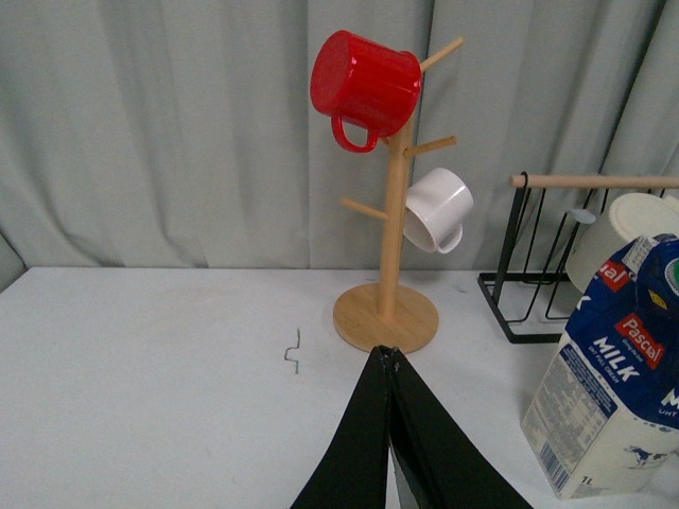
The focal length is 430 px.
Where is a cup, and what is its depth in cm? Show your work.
Pixel: (366, 84)
Edge pixels: (343, 147), (378, 45)
Size in the image = sqrt((378 - 343)^2 + (147 - 45)^2) = 108 px
Actual size ≈ 8.2 cm
Distance from the camera = focal length * actual size / size in the image = 430 * 8.2 / 108 = 32.6 cm
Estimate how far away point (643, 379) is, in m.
0.270
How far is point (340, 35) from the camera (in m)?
0.327
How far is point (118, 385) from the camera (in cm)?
42.4
